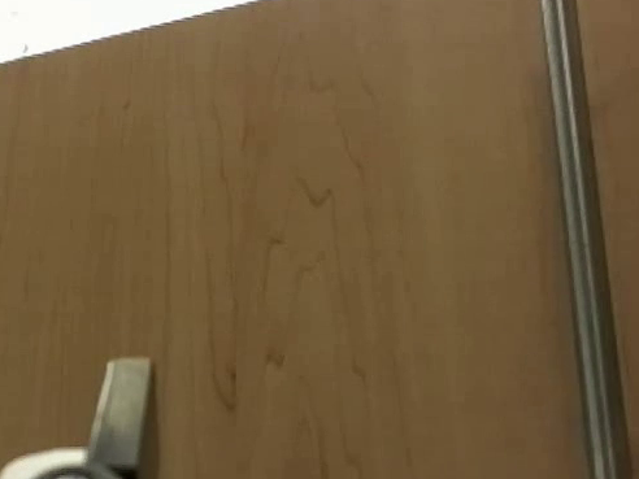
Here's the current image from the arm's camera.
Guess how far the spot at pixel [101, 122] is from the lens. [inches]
approximately 17.6 in

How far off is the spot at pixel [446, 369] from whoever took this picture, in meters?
approximately 0.336 m

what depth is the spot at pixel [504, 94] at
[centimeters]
approximately 37.9 cm

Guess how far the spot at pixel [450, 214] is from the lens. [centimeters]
approximately 36.2 cm

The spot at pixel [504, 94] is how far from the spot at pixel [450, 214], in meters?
approximately 0.055 m

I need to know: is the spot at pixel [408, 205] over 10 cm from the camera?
yes

